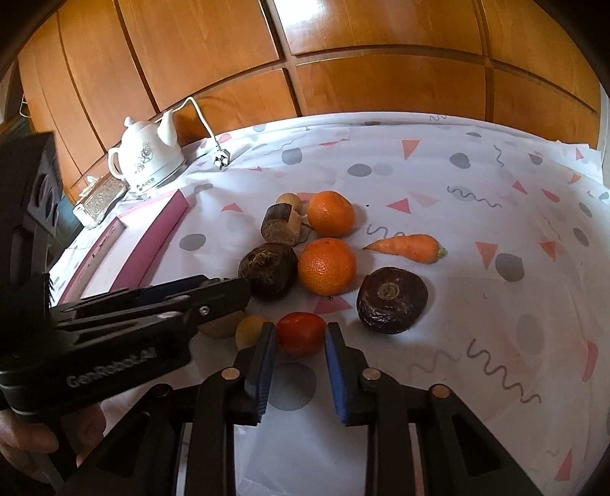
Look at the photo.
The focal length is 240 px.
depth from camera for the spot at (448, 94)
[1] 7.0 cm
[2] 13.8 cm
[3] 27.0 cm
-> 3
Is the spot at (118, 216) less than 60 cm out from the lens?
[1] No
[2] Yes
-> 2
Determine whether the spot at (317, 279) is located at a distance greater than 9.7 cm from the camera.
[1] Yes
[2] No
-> 1
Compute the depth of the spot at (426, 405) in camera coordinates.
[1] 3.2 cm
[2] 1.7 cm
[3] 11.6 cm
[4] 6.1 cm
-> 4
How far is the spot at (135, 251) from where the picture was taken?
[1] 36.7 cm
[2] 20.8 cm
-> 2
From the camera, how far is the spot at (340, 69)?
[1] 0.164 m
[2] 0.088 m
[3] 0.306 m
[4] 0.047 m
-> 3
